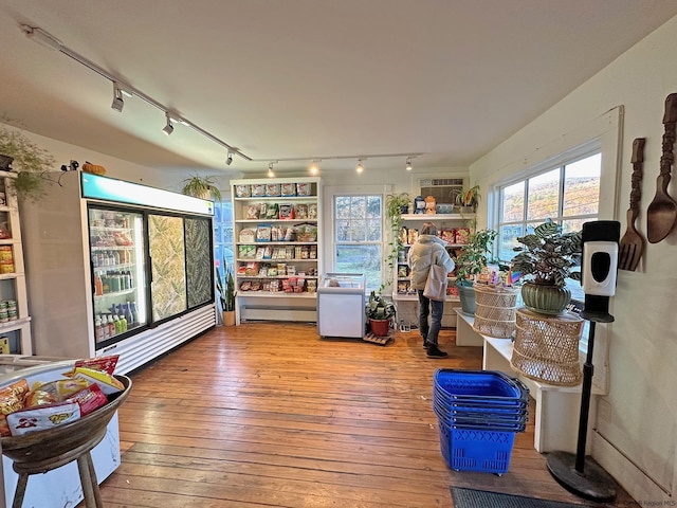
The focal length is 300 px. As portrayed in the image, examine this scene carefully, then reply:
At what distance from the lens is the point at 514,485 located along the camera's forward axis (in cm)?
173

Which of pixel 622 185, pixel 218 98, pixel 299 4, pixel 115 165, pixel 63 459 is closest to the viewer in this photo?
pixel 63 459

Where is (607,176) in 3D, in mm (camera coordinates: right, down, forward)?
(1640, -474, 1841)

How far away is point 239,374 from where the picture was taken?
309 cm

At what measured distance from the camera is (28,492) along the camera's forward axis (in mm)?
1367

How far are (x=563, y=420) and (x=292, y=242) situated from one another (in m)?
3.64

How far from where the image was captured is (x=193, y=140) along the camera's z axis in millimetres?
3193

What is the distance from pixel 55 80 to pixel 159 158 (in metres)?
1.93

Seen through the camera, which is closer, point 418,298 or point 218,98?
point 218,98

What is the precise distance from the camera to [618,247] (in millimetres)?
1631

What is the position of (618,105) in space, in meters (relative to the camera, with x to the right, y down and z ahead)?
(1.65, -0.87, 1.78)

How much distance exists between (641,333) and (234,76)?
2.79 meters

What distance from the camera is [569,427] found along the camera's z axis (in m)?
1.95

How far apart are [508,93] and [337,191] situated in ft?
9.39

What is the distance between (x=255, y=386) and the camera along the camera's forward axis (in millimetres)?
2834

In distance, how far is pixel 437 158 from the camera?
13.0 feet

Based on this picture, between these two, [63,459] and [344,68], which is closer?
[63,459]

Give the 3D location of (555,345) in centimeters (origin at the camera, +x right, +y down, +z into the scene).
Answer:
(136, 57, 189)

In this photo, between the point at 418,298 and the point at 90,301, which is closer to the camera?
the point at 90,301

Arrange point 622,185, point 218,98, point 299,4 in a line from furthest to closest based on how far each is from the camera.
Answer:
point 218,98 > point 622,185 > point 299,4

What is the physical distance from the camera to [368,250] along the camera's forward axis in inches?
191

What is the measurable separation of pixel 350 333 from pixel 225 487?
2.45 meters

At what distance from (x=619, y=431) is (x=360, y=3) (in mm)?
2645
